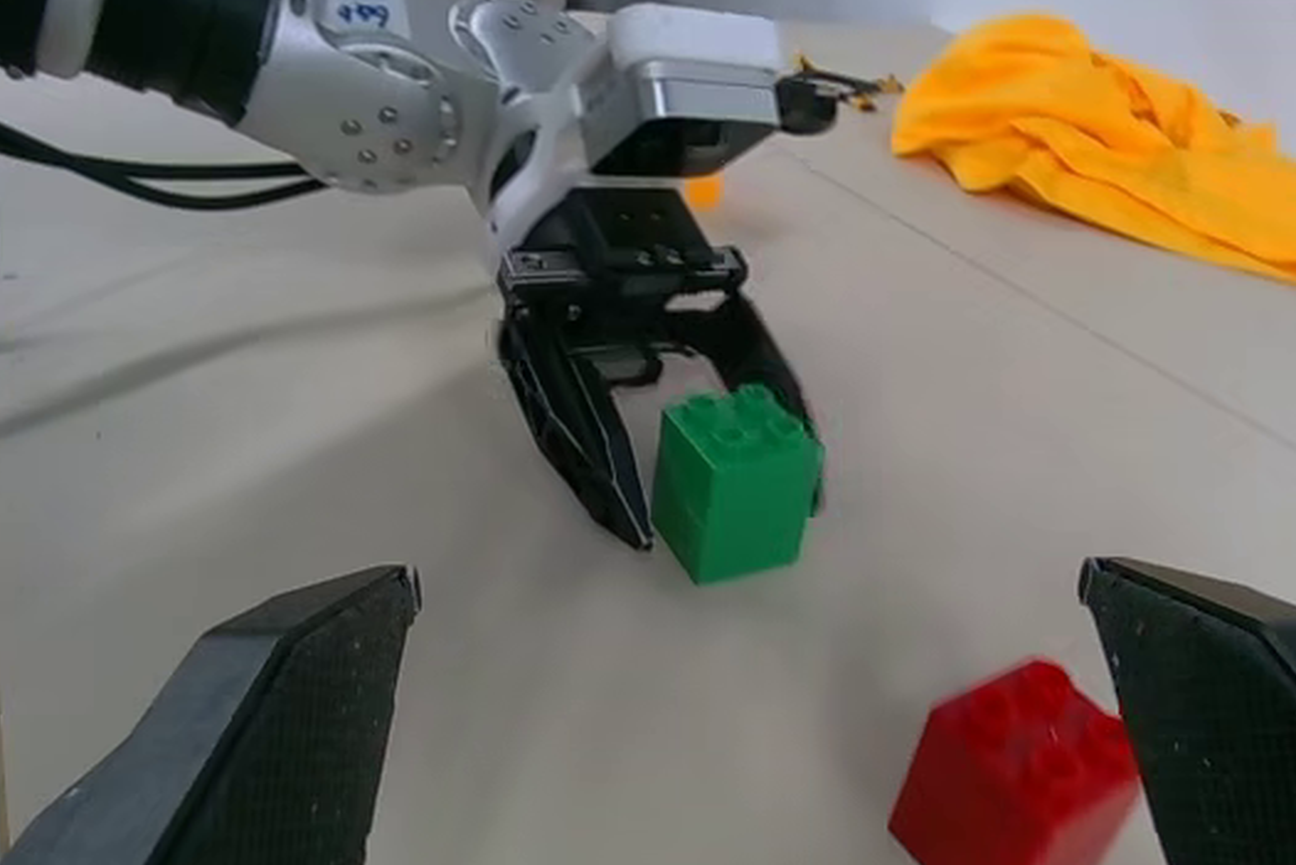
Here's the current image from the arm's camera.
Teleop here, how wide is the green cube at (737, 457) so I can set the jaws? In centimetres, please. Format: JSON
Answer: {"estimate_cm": 4.3}
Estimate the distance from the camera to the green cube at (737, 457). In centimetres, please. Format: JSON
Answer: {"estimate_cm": 24.3}
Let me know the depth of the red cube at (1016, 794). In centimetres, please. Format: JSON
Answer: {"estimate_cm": 17.3}
